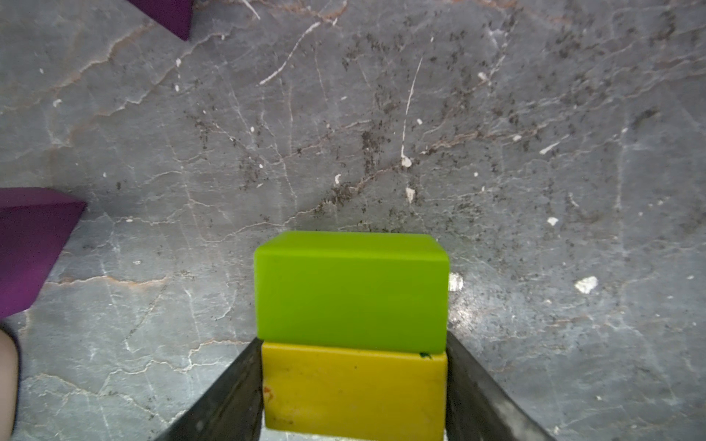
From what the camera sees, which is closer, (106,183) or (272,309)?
(272,309)

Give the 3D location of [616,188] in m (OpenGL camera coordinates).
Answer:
(0.099, 0.008, -0.092)

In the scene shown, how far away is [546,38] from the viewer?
8.9cm

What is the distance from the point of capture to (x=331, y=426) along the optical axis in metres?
0.076

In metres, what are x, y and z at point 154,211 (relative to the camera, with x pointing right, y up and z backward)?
(-0.089, 0.000, -0.111)

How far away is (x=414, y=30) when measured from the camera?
93 mm

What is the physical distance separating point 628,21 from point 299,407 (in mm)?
165

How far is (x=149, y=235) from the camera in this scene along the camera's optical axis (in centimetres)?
11.2

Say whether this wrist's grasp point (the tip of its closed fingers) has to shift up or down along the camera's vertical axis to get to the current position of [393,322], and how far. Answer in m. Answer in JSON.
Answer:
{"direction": "up", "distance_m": 0.020}

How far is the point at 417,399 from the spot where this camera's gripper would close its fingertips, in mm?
30

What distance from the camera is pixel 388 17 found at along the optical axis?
0.093m

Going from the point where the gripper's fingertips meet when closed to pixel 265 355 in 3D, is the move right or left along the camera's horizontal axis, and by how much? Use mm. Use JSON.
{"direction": "left", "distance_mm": 27}

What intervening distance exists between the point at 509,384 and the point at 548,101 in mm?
107

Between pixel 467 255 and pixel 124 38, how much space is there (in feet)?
0.549

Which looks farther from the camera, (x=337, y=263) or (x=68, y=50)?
(x=68, y=50)

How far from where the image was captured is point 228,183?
0.106 metres

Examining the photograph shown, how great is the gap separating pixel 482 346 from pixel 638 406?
0.211 ft

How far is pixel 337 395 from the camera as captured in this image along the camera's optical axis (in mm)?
75

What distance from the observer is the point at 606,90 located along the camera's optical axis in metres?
0.089

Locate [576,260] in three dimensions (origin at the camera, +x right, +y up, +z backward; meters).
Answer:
(0.087, -0.018, -0.095)

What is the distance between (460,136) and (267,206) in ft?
0.270

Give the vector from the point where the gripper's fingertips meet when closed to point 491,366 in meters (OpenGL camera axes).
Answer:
(0.058, -0.010, -0.007)

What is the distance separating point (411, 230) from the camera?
10.0cm

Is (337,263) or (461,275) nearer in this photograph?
(337,263)
